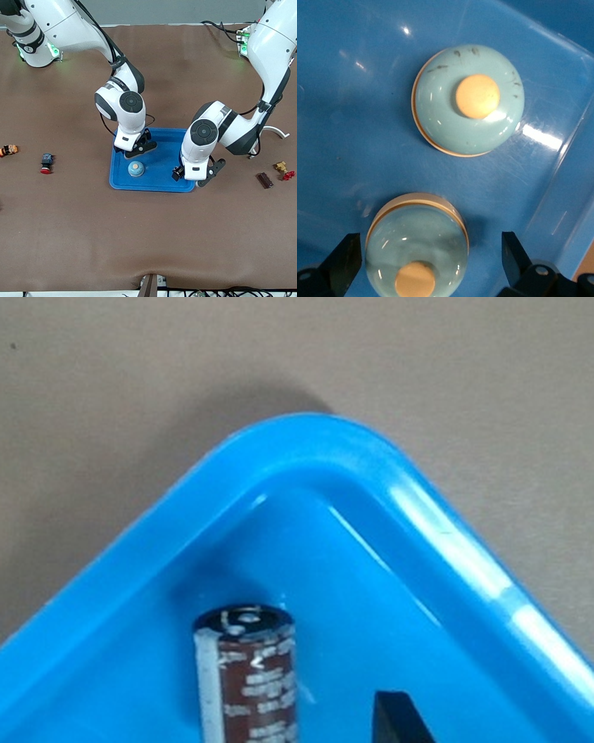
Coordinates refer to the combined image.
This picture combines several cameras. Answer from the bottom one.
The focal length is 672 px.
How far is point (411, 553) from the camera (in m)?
0.190
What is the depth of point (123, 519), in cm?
21.1
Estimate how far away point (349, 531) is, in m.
0.209
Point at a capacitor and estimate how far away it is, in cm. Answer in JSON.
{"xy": [252, 695], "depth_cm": 18.7}
